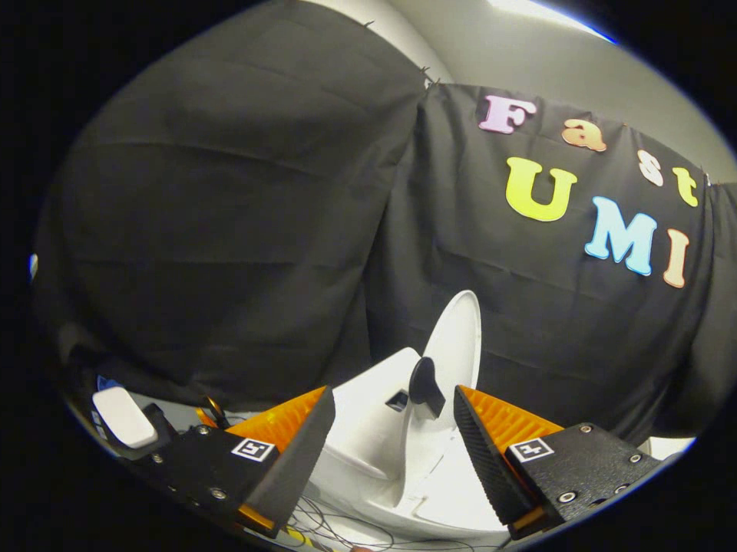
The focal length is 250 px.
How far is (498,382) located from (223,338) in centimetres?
114.1

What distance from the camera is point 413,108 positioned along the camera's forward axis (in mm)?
1090

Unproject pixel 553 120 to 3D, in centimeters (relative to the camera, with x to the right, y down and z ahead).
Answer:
(95.4, -101.5, 81.9)

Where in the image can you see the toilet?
(379, 429)

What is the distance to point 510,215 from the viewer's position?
94.4 cm

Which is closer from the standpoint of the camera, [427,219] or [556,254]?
[556,254]

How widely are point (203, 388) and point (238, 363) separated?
19.7 cm

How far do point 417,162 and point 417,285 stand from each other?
2.325 ft

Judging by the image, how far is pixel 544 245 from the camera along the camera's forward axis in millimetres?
867

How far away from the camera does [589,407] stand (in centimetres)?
68.9

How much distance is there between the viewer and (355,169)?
97.9 centimetres

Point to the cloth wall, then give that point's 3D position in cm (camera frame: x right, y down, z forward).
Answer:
(226, 230), at (-45.5, -16.7, 69.5)

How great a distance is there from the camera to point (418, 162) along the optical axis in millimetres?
1125

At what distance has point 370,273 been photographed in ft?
3.883

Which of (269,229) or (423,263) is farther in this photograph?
(423,263)

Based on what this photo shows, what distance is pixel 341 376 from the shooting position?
1.166 metres

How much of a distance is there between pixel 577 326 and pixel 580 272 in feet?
0.874

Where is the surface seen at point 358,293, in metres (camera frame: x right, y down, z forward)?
(-0.045, 0.091, 1.158)

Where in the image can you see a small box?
(124, 418)
